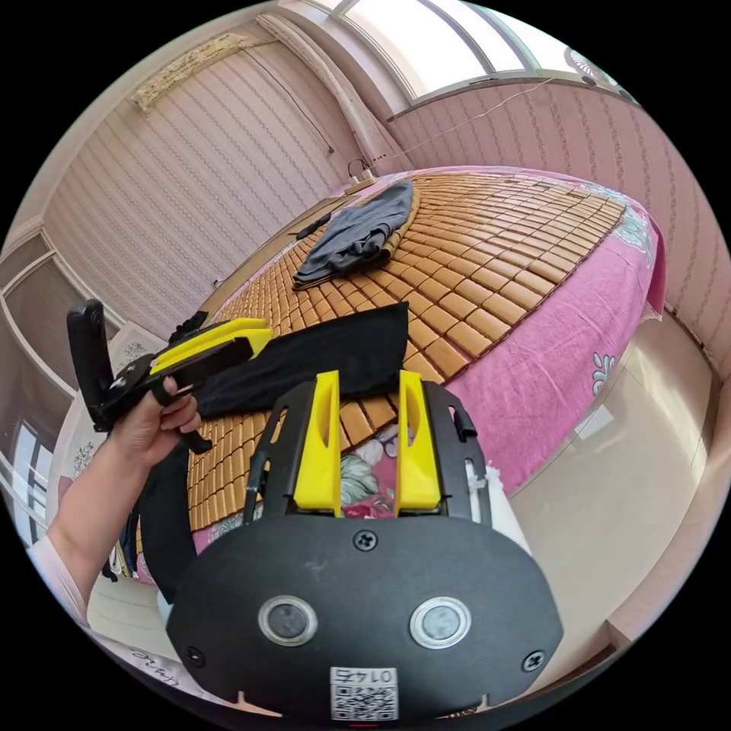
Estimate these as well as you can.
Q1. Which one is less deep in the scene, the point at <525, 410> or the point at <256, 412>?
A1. The point at <525, 410>

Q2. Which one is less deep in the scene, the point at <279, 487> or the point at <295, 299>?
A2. The point at <279, 487>

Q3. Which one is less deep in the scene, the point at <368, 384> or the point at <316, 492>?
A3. The point at <316, 492>

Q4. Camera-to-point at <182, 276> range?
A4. Approximately 52.6 inches

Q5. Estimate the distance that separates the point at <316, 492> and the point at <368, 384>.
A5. Approximately 6.6 inches

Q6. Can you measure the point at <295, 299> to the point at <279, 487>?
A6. Approximately 17.8 inches

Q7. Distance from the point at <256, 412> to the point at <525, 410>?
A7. Approximately 13.5 inches

